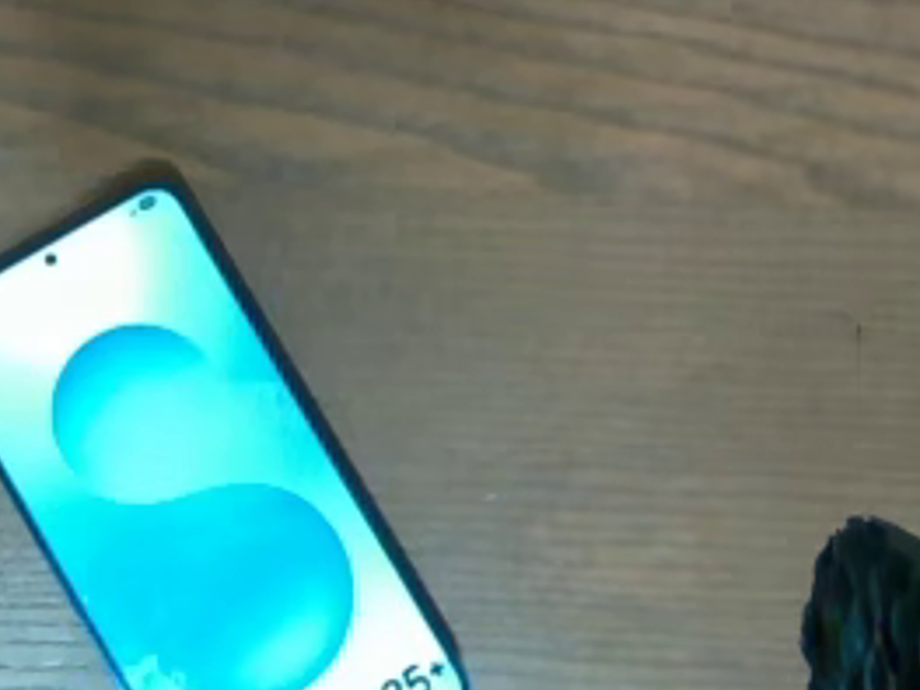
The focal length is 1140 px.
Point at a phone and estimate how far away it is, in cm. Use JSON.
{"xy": [250, 597], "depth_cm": 28.3}
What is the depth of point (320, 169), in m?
0.310
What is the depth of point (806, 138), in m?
0.327
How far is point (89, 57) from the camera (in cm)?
30.7
